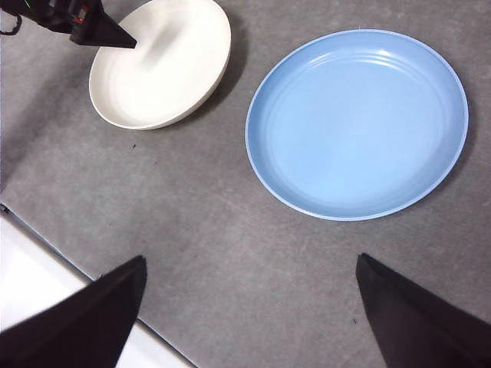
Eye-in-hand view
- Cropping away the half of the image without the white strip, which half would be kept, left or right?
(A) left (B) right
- A
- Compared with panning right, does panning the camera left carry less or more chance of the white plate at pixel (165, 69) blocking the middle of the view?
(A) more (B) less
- A
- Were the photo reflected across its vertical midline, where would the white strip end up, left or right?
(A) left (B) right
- B
